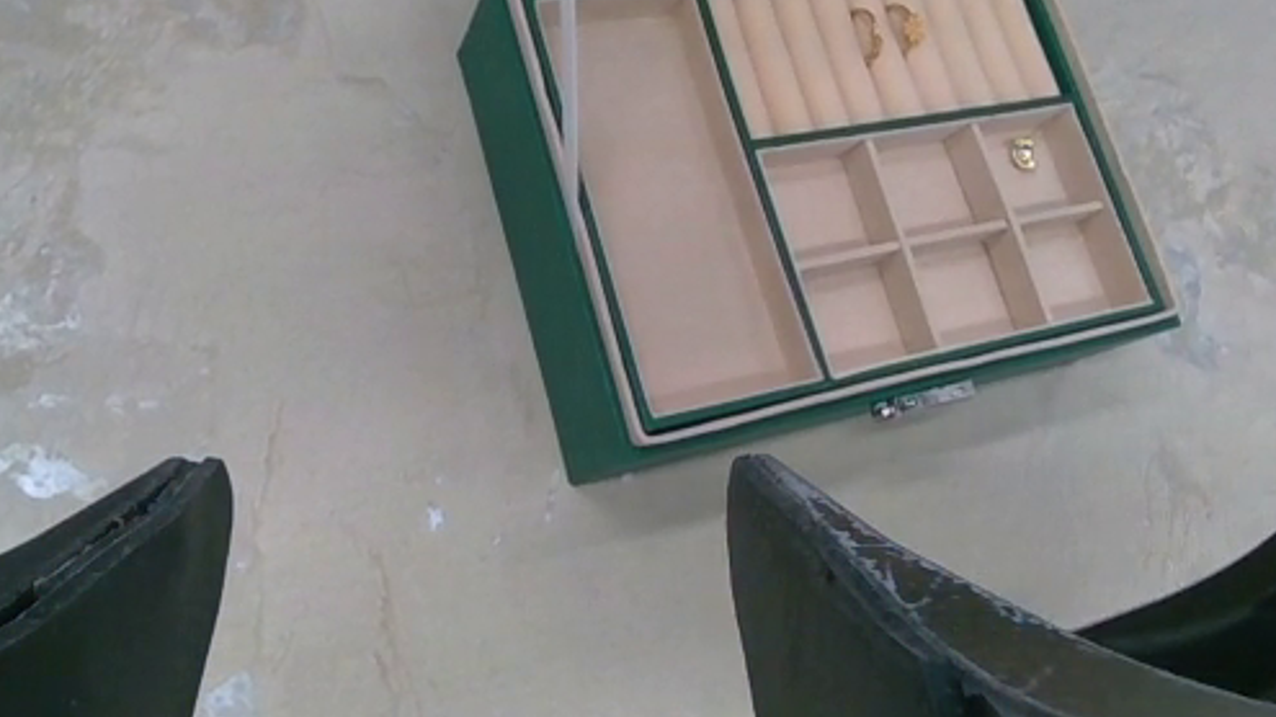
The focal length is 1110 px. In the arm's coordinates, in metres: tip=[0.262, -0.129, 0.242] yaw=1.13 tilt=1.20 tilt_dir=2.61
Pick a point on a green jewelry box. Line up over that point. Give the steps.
Green jewelry box: pixel (846, 243)
Where the gripper would land: (327, 611)
Offset right in the picture ≈ 0.172 m
Offset up in the picture ≈ 0.128 m
Picture right, in the arm's axes = (cos(yaw), sin(yaw)) = (cos(1.13), sin(1.13)) = (0.427, 0.904)
Picture up, in the arm's axes = (-sin(yaw), cos(yaw)) = (-0.904, 0.427)
Move = offset right · picture right + offset up · picture up = 0.172 · (0.427, 0.904) + 0.128 · (-0.904, 0.427) = (-0.042, 0.210) m
New position = tip + move = (0.262, -0.129) + (-0.042, 0.210) = (0.220, 0.081) m
Length of the move = √((-0.042)² + 0.210²) = 0.214 m
Lined up already (within 0.02 m)? 0.214 ≥ 0.02, so no
